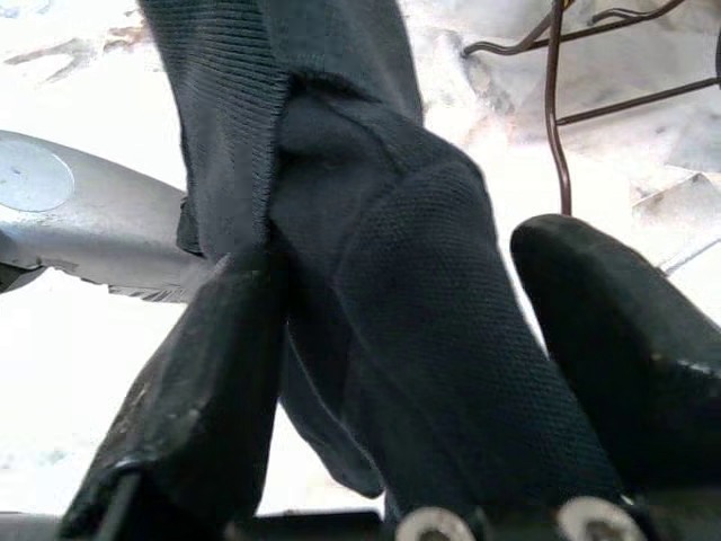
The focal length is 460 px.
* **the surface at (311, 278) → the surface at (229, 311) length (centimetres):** 2.2
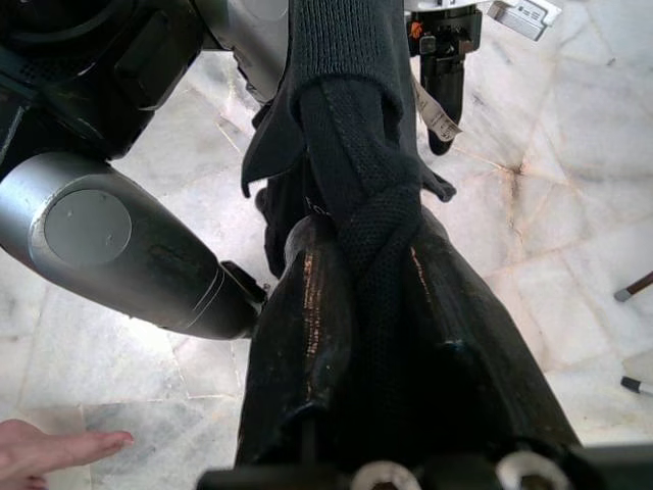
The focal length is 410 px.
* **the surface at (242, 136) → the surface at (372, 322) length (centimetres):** 98.9
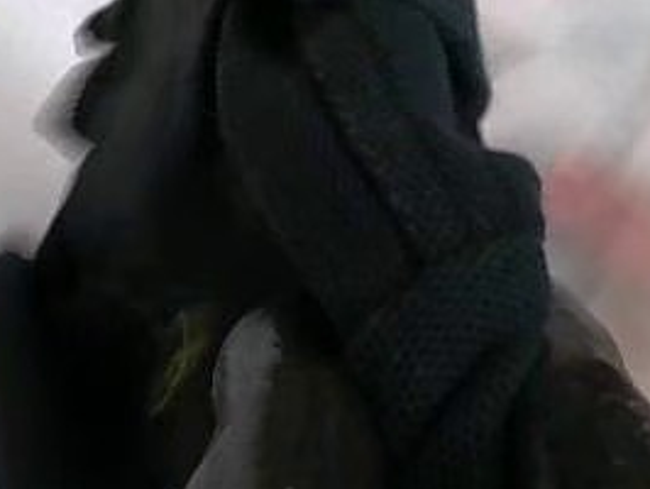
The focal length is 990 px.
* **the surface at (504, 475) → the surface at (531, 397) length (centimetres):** 0.6
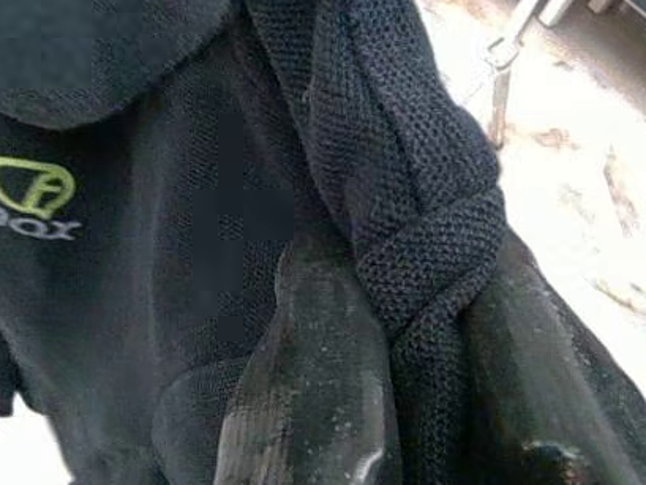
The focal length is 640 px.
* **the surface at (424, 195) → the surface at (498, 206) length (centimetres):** 0.9
